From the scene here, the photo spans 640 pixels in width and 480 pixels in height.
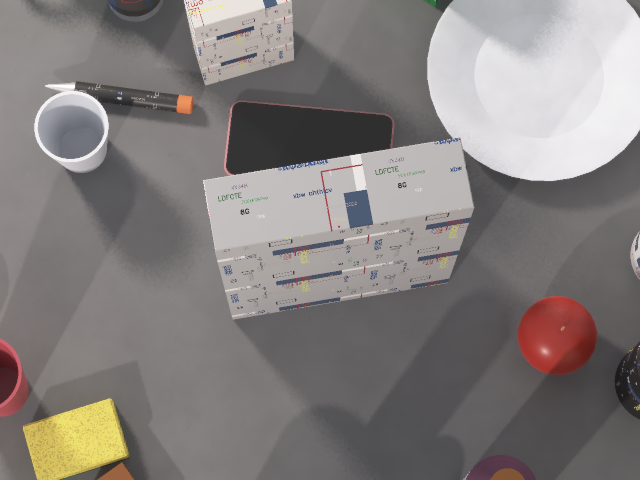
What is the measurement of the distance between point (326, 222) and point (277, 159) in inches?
13.01

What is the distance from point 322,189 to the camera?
1458mm

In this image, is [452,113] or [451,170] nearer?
[451,170]

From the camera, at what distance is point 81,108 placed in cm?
174.3

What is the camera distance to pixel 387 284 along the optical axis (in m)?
1.71

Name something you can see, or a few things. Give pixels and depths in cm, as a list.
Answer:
- marker (130, 96): 177.8 cm
- phone (299, 135): 177.8 cm

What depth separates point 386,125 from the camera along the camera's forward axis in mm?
1780

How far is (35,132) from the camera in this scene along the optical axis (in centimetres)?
170.6

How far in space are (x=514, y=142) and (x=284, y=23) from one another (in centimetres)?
25.7

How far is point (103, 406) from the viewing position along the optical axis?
170.4 centimetres

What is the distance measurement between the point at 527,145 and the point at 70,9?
464 mm

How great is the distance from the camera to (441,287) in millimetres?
1755

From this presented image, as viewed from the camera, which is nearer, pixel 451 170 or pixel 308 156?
pixel 451 170

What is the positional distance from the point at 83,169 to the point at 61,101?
72mm

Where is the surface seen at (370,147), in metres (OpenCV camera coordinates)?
(0.048, -0.089, 1.776)

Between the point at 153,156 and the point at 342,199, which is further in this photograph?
the point at 153,156

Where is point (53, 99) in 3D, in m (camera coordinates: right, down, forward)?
(-0.246, -0.130, 1.713)

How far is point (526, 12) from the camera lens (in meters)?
1.81
